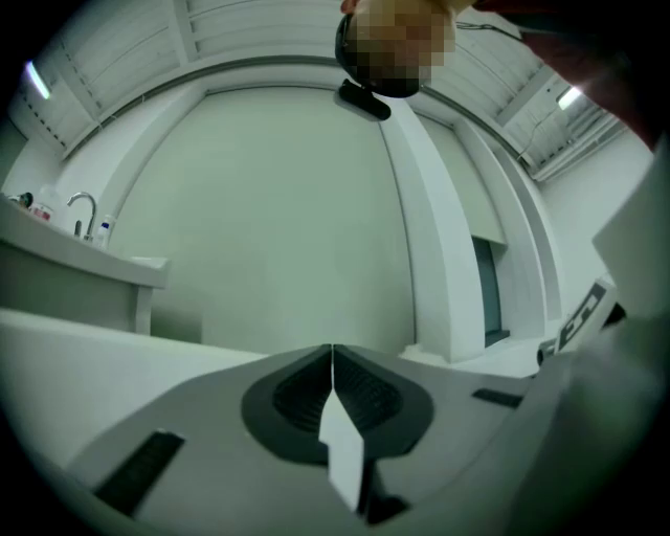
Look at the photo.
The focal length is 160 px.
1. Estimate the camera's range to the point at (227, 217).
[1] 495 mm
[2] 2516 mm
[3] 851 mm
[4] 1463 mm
[1] 495 mm
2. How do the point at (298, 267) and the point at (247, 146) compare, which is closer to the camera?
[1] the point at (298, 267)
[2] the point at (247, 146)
[1] the point at (298, 267)
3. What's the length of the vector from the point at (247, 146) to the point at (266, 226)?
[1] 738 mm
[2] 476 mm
[2] 476 mm
